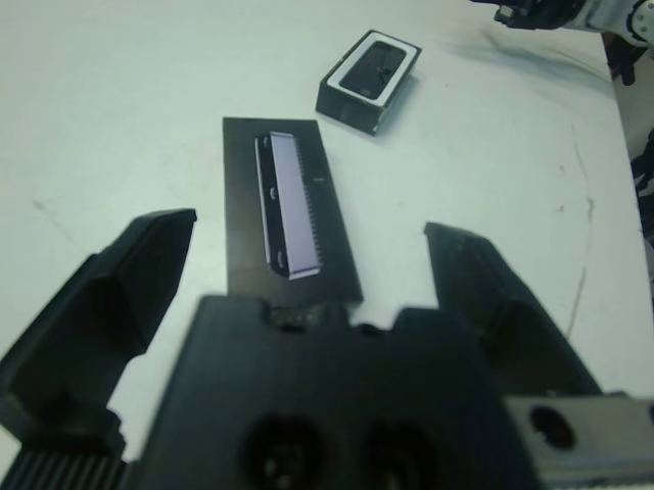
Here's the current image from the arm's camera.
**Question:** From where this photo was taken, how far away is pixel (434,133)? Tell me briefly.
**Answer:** Measured from the camera, pixel (434,133) is 23 cm away.

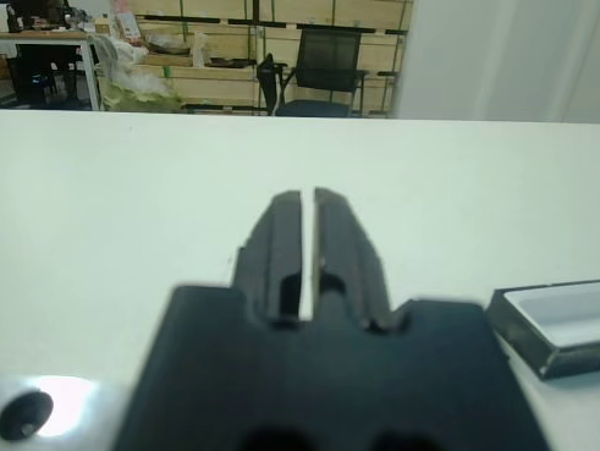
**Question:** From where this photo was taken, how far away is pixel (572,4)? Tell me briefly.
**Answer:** Measured from the camera, pixel (572,4) is 224 cm away.

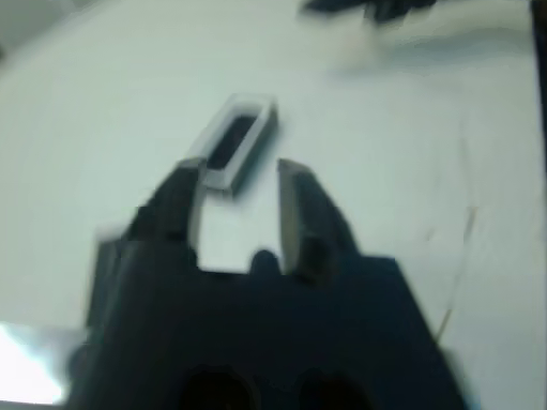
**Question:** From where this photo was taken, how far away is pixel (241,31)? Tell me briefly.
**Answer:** Measured from the camera, pixel (241,31) is 45 cm away.

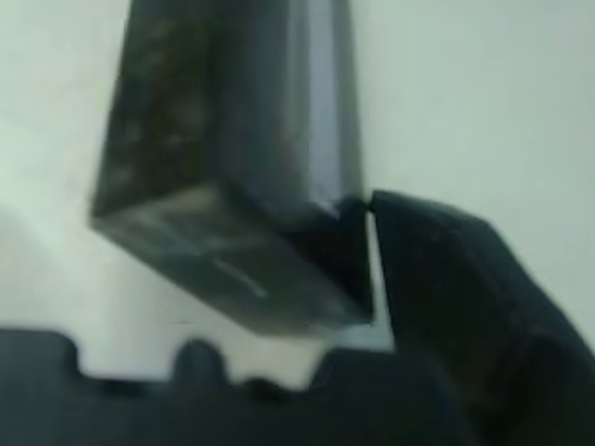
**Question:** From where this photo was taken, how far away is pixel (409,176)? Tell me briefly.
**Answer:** Measured from the camera, pixel (409,176) is 16 cm away.

